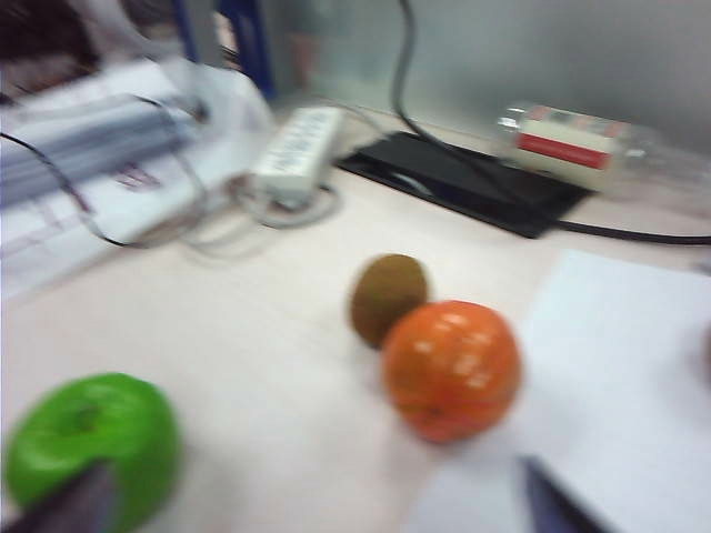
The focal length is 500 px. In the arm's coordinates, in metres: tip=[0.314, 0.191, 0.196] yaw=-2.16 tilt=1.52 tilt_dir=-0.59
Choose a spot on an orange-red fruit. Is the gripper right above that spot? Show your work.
Orange-red fruit: at (450, 354)
Where the gripper would land: below the picture
Offset right in the picture ≈ 0.042 m
Offset up in the picture ≈ 0.123 m
Picture right, in the arm's axes = (cos(yaw), sin(yaw)) = (cos(-2.16), sin(-2.16)) = (-0.556, -0.831)
Picture up, in the arm's axes = (-sin(yaw), cos(yaw)) = (0.831, -0.556)
Move = offset right · picture right + offset up · picture up = 0.042 · (-0.556, -0.831) + 0.123 · (0.831, -0.556) = (0.079, -0.103) m
New position = tip + move = (0.314, 0.191) + (0.079, -0.103) = (0.393, 0.088) m
Distance to move = √(0.079² + (-0.103)²) = 0.130 m
Lined up (within 0.02 m)? 0.130 ≥ 0.02, so no
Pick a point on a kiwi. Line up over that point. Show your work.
Kiwi: at (391, 288)
Where the gripper would land: below the picture
Offset right in the picture ≈ 0.014 m
Offset up in the picture ≈ 0.209 m
Picture right, in the arm's axes = (cos(yaw), sin(yaw)) = (cos(-2.16), sin(-2.16)) = (-0.556, -0.831)
Picture up, in the arm's axes = (-sin(yaw), cos(yaw)) = (0.831, -0.556)
Move = offset right · picture right + offset up · picture up = 0.014 · (-0.556, -0.831) + 0.209 · (0.831, -0.556) = (0.166, -0.128) m
New position = tip + move = (0.314, 0.191) + (0.166, -0.128) = (0.480, 0.063) m
Distance to move = √(0.166² + (-0.128)²) = 0.210 m
Lined up before the move (within 0.02 m)? 0.210 ≥ 0.02, so no
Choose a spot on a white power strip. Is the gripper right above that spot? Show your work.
White power strip: at (290, 169)
Where the gripper would land: below the picture
Offset right in the picture ≈ -0.080 m
Offset up in the picture ≈ 0.405 m
Picture right, in the arm's axes = (cos(yaw), sin(yaw)) = (cos(-2.16), sin(-2.16)) = (-0.556, -0.831)
Picture up, in the arm's axes = (-sin(yaw), cos(yaw)) = (0.831, -0.556)
Move = offset right · picture right + offset up · picture up = -0.080 · (-0.556, -0.831) + 0.405 · (0.831, -0.556) = (0.381, -0.159) m
New position = tip + move = (0.314, 0.191) + (0.381, -0.159) = (0.695, 0.032) m
Distance to move = √(0.381² + (-0.159)²) = 0.413 m
Lined up (within 0.02 m)? 0.413 ≥ 0.02, so no
